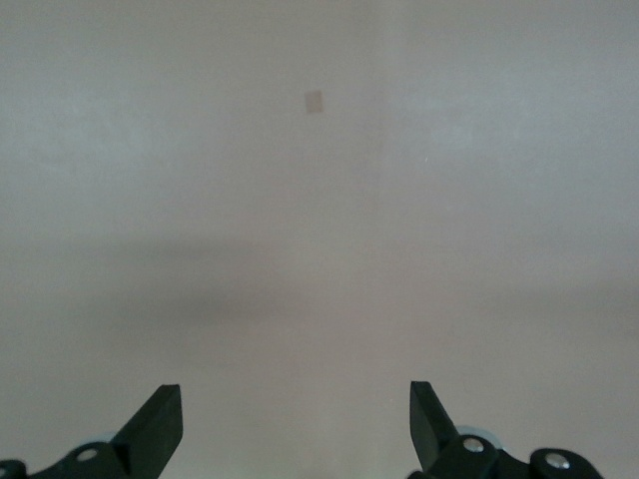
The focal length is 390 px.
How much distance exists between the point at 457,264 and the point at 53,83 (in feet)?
2.070

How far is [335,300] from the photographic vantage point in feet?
1.941

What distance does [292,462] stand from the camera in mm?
655

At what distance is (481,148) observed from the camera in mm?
540

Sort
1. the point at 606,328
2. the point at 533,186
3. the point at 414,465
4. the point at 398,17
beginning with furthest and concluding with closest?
the point at 414,465 > the point at 606,328 > the point at 533,186 > the point at 398,17

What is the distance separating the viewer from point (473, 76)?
20.50 inches

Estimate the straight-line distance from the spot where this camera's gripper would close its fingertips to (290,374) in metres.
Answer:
0.481

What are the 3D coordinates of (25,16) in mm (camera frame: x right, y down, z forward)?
(-397, -304, 516)

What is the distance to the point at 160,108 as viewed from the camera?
53.7 cm

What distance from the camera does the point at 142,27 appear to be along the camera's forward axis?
51.6cm

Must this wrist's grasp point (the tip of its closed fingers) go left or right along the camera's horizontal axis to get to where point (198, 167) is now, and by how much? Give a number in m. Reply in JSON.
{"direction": "left", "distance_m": 0.168}

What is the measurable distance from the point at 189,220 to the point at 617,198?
622 mm

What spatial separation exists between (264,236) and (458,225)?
0.937 feet

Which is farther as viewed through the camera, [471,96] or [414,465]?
[414,465]

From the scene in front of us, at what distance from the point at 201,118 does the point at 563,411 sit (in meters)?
0.725

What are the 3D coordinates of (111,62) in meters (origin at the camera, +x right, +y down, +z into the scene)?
(-0.290, -0.249, 0.526)

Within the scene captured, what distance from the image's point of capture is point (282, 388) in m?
0.626

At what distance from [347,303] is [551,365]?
340 mm

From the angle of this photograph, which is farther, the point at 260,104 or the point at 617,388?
the point at 617,388

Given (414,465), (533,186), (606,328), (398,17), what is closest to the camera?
(398,17)

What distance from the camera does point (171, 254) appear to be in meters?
0.581

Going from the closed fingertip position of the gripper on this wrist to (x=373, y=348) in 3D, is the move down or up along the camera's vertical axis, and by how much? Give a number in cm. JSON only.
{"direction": "down", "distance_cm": 10.3}

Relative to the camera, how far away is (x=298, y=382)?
622 mm

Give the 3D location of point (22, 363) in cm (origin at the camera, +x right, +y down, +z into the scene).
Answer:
(-48.8, 19.5, 62.4)

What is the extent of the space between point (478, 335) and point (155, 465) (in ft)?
1.852

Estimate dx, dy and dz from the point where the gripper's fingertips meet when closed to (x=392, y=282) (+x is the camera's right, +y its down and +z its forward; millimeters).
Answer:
(116, -3, 420)

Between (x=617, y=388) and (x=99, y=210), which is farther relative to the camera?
(x=617, y=388)
